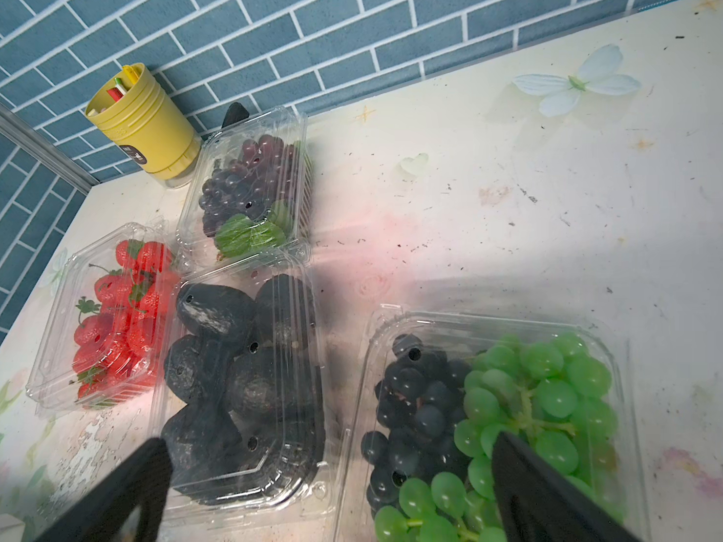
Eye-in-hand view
[request] With the gripper at the image centre, which of its sides is more likely to bump the strawberry box near (96, 365), left or right?
[reply] left
[request] To centre the strawberry box near (96, 365) in the photo, should the strawberry box near (96, 365) be slid left or right, as seen from the camera?
[reply] right
